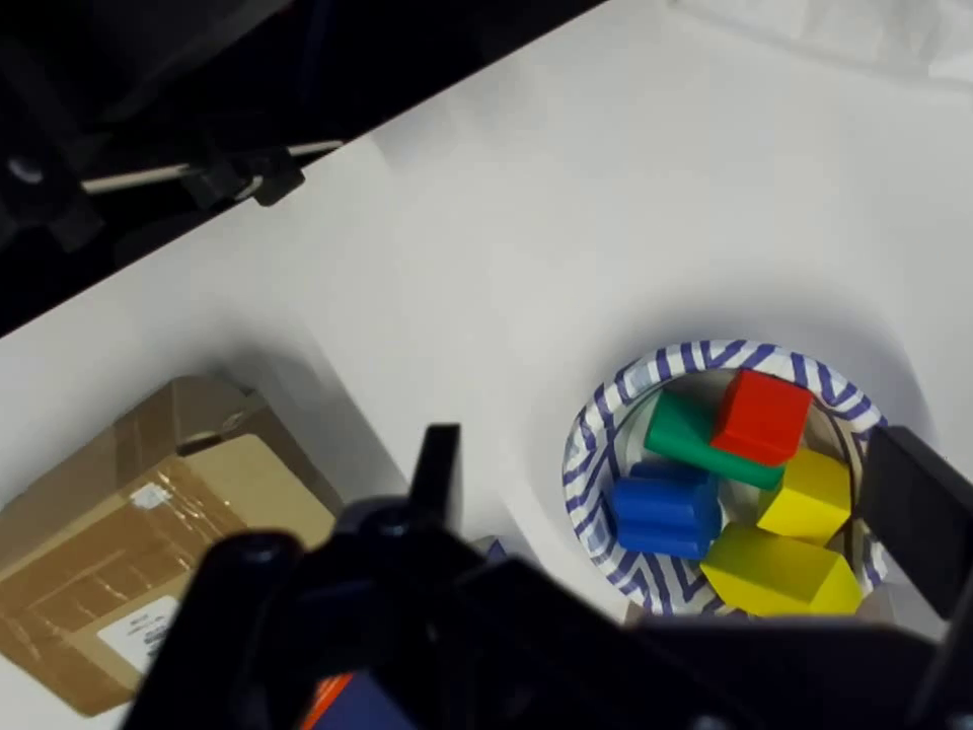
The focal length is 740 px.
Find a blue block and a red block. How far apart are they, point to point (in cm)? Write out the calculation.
Blue block: at (648, 538), depth ≈ 34.7 cm
Red block: at (764, 402), depth ≈ 31.5 cm
Difference in the image plane ≈ 7.9 cm
Depth difference = 34.7 - 31.5 = 3.2 cm
Straight-line distance = sqrt(difference in the image plane^2 + depth difference^2) = sqrt(7.9^2 + 3.2^2) = 8.5 cm
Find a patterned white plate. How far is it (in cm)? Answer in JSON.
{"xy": [661, 581], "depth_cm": 37.0}
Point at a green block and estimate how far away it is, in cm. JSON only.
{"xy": [679, 434], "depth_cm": 33.8}
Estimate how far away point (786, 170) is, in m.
0.314
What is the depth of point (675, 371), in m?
0.317
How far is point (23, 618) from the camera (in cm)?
47.5
